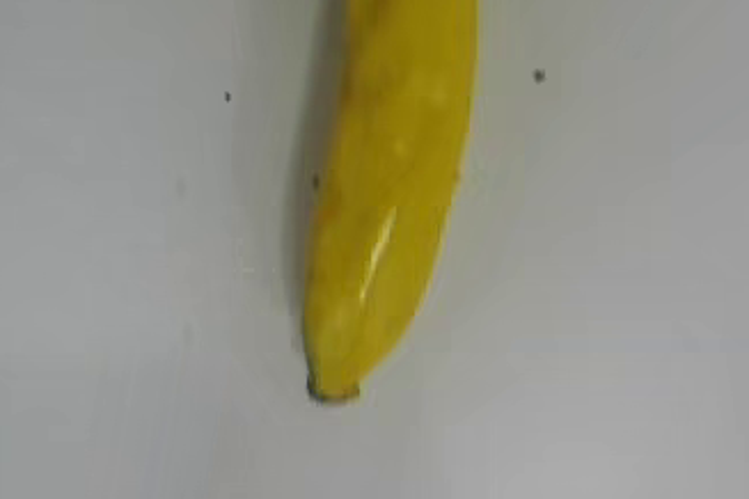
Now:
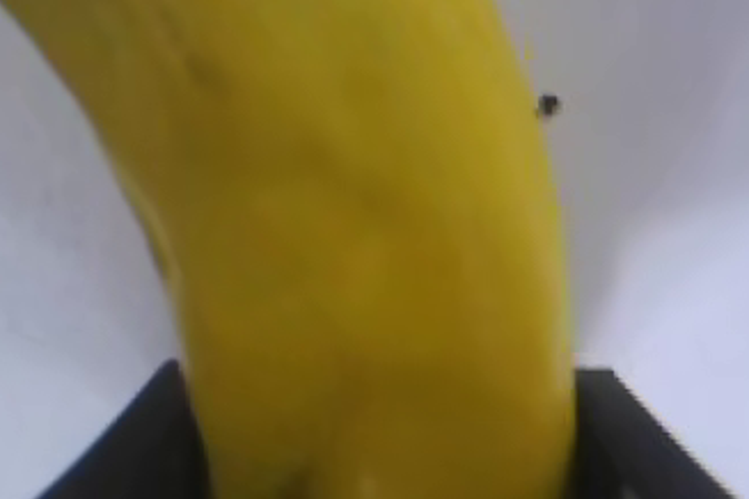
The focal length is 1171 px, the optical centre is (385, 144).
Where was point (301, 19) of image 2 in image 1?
out of view
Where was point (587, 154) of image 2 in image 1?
out of view
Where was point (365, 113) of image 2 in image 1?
out of view
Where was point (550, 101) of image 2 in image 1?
out of view
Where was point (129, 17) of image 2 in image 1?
out of view
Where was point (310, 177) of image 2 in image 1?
out of view
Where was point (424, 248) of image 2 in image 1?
out of view
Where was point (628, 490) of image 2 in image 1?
on the gripper
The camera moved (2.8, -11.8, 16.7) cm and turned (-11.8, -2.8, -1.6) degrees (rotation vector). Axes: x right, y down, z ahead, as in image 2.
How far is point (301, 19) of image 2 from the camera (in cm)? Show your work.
Match in image 1: out of view, so can't triangulate
Depth ≈ 9.5 cm
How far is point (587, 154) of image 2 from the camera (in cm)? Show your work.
Match in image 1: out of view, so can't triangulate
Depth ≈ 13.0 cm
